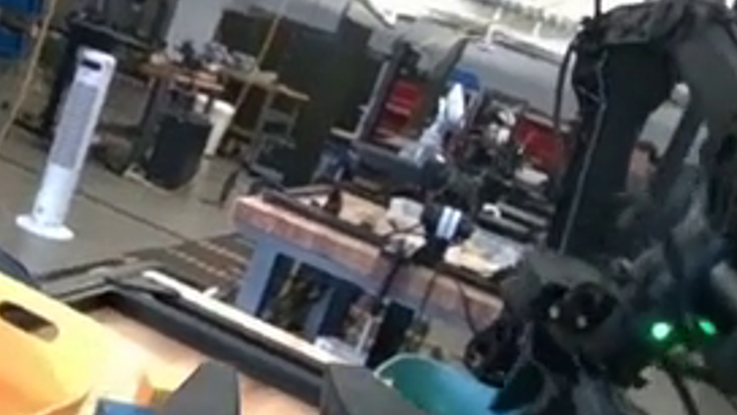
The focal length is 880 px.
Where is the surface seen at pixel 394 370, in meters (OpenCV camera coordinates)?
(0.019, 0.135, 0.737)

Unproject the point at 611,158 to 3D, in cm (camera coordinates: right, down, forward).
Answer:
(19.1, -3.8, 76.2)

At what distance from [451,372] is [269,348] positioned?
188 millimetres

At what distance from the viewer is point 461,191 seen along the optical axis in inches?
73.84

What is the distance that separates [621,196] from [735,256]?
0.700 ft

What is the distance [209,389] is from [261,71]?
545.6cm

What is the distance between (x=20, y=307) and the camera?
1.729ft

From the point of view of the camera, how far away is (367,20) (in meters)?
5.335

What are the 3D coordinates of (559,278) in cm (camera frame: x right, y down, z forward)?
(11.9, 4.6, 59.4)

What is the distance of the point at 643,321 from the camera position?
58.3 cm

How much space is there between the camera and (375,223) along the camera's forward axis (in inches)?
84.09

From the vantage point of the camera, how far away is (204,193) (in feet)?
18.316

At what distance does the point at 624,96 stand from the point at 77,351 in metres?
0.488

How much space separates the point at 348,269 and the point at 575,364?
1262 mm

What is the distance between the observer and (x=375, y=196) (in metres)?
2.521

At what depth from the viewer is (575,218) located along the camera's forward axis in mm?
757

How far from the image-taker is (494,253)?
86.73 inches

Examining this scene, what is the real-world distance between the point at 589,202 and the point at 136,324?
1.332ft
